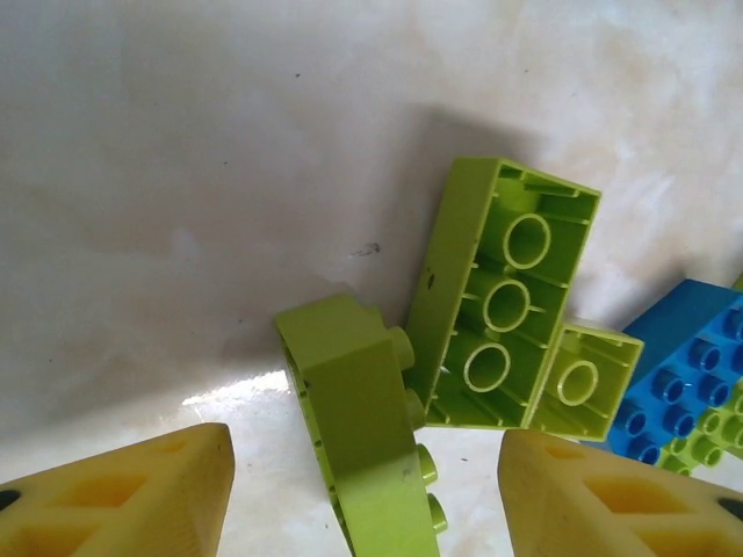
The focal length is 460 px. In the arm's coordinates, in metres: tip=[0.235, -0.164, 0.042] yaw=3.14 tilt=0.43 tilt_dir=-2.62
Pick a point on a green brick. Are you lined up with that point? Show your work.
Green brick: at (512, 226)
Where the gripper would land: (367, 449)
Error right in the picture ≈ 0.039 m
Error up in the picture ≈ 0.043 m
Picture right, in the arm's axes = (cos(yaw), sin(yaw)) = (cos(3.14), sin(3.14)) = (-1.000, 0.002)
Picture up, in the arm's axes = (-sin(yaw), cos(yaw)) = (-0.002, -1.000)
Move = error right × picture right + error up × picture up = 0.039 × (-1.000, 0.002) + 0.043 × (-0.002, -1.000) = (-0.039, -0.043) m
Goal = tip + move = (0.235, -0.164) + (-0.039, -0.043) = (0.196, -0.207) m
Distance to move = √((-0.039)² + (-0.043)²) = 0.058 m
Lined up (within 0.02 m)? 0.058 ≥ 0.02, so no
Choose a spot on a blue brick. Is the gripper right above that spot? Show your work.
Blue brick: at (690, 368)
Where the gripper would land: (367, 449)
Error right in the picture ≈ 0.114 m
Error up in the picture ≈ -0.005 m (as if seen from straight overhead; perspective puts the point's pixel above the landing spot)
Picture right, in the arm's axes = (cos(yaw), sin(yaw)) = (cos(3.14), sin(3.14)) = (-1.000, 0.002)
Picture up, in the arm's axes = (-sin(yaw), cos(yaw)) = (-0.002, -1.000)
Move = error right × picture right + error up × picture up = 0.114 × (-1.000, 0.002) + (-0.005) × (-0.002, -1.000) = (-0.114, 0.005) m
Goal = tip + move = (0.235, -0.164) + (-0.114, 0.005) = (0.121, -0.159) m
Distance to move = √((-0.114)² + 0.005²) = 0.114 m
Lined up (within 0.02 m)? 0.114 ≥ 0.02, so no
